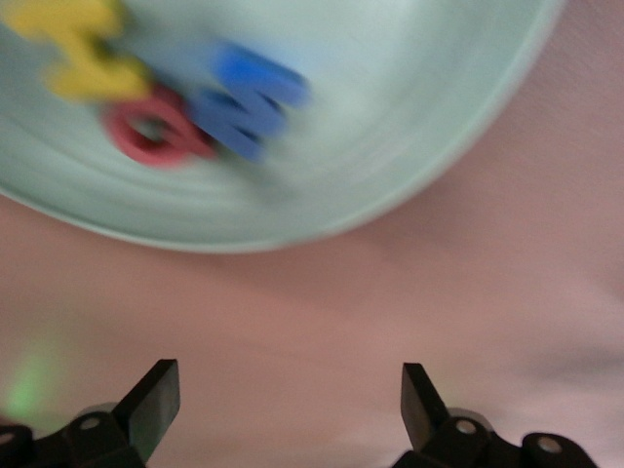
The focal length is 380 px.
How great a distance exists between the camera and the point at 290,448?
1.947 feet

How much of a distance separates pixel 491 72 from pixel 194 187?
0.393 ft

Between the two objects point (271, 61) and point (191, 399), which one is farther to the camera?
point (191, 399)

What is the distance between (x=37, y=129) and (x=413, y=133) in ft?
0.452

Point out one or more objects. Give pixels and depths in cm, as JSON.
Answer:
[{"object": "yellow letter", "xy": [84, 49], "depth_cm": 11.5}, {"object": "blue letter", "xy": [248, 98], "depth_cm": 13.1}, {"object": "pale mint green plate", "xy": [410, 117], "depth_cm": 14.1}]

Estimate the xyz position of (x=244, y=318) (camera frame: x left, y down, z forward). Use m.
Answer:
(0.051, 0.057, 0.270)

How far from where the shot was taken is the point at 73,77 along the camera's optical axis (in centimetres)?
12.0

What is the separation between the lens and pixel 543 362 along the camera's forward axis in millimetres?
382

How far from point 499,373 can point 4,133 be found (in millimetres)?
443

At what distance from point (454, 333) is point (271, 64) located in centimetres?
26.6

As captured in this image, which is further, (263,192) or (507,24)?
(263,192)

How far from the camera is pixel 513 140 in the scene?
0.168 m

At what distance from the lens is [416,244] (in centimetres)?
21.9

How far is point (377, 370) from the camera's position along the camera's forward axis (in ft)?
1.188

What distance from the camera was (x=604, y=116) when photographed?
161 millimetres

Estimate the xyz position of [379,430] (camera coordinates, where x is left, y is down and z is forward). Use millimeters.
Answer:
(-93, 277, 540)

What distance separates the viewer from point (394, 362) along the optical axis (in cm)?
35.0

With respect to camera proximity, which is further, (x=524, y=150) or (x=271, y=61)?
(x=524, y=150)
